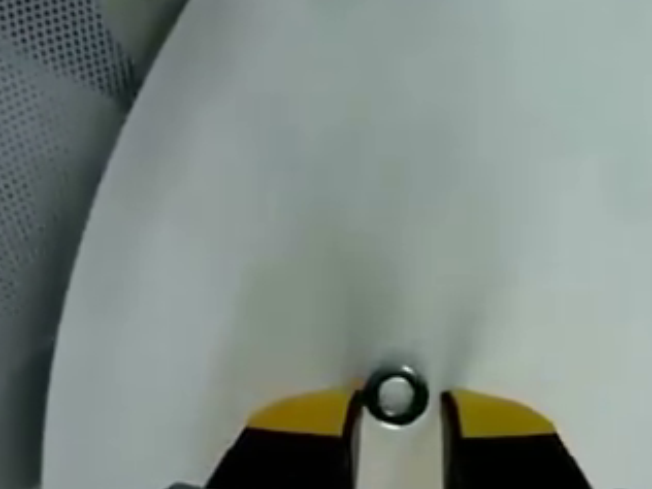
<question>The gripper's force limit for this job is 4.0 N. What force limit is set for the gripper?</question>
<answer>4.0 N</answer>
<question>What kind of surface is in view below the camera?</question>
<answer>It is a smooth, plain whitish surface with a curved edge.</answer>
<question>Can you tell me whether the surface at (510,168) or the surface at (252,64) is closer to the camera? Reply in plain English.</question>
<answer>That would be the surface at (510,168).</answer>
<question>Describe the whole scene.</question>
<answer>A gripper with black and yellow fingers reaches in from the bottom of the view, with a small dark metal ring between its fingertips. Below is a smooth pale surface with a curved edge. Past that edge, at the upper left, is a grey area with a pattern of dark dots.</answer>
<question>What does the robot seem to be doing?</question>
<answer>Gripping or releasing a small ring</answer>
